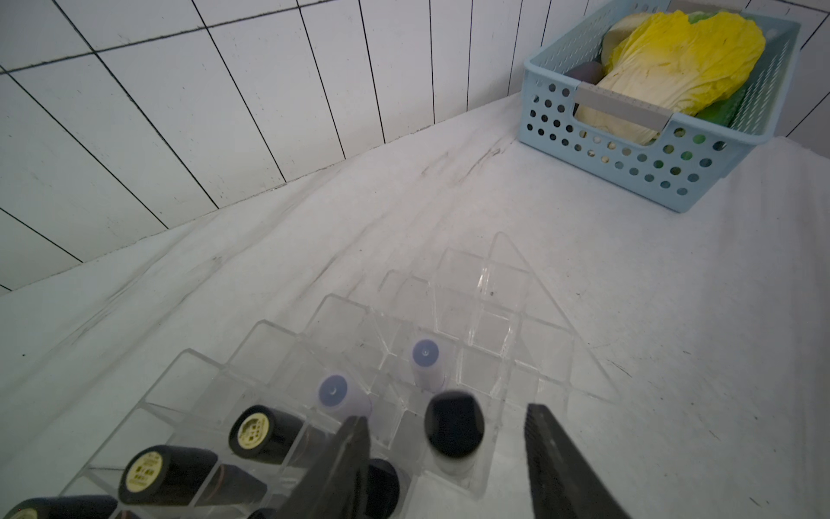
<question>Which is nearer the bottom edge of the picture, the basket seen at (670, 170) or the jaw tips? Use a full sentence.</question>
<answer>The jaw tips are nearer the bottom of the picture than the basket seen at (670, 170).</answer>
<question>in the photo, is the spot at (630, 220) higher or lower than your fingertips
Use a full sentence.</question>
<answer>In the photo, the spot at (630, 220) appears higher than the fingertips.</answer>
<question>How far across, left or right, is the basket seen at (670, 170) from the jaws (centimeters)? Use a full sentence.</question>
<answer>I need to move sideways to line up with the basket, and the move is 21.4 centimeters to the right.</answer>
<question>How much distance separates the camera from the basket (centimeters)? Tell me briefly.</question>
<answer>The basket sits 26.0 centimeters from the camera.</answer>
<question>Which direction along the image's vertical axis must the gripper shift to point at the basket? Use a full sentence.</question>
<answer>In the wrist camera image, pointing straight at the basket requires the gripper to move up.</answer>
